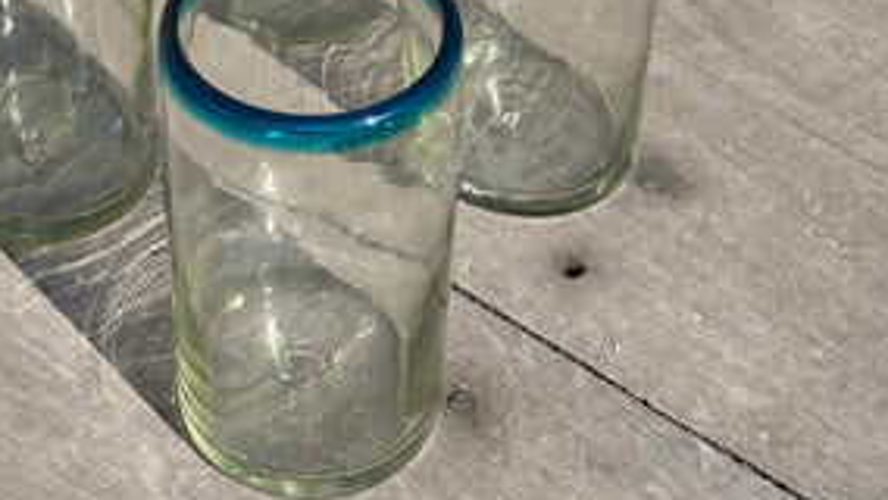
The distance between the lens and the blue glass rim @ x=339, y=120 is 27 inches.
The distance separating the clear glass tumbler @ x=311, y=210 and the blue glass rim @ x=339, y=120 is roughly 3 inches.
The camera is separated from point x=95, y=417 by 30 inches.
The picture puts the clear glass tumbler @ x=311, y=210 at a depth of 29 inches.
The range from the camera to point x=614, y=85 is 33 inches.
Relative to the camera, point x=614, y=323 sits at a depth of 31 inches.
Along the camera's viewing axis, point x=1, y=314 is 31 inches out.
